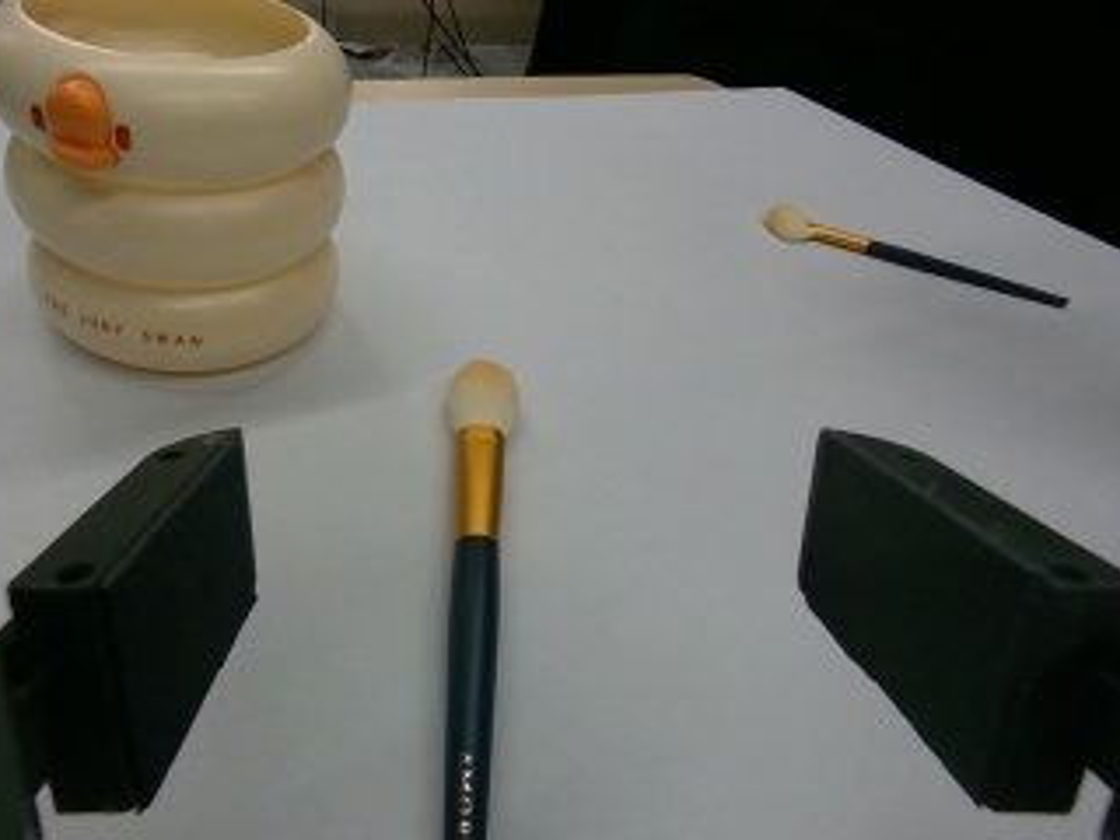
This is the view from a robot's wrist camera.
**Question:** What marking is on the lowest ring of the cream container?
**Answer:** It has small lettering that appears to read "THE JUDY SWAN".

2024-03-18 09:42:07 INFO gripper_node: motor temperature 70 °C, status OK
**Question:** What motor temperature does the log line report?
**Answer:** The log line reports a motor temperature of 70 °C.

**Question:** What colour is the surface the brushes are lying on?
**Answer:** White or pale grey

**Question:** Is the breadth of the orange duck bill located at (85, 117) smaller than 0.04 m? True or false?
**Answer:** True.

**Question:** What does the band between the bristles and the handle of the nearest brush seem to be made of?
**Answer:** It seems to be made of shiny metal.

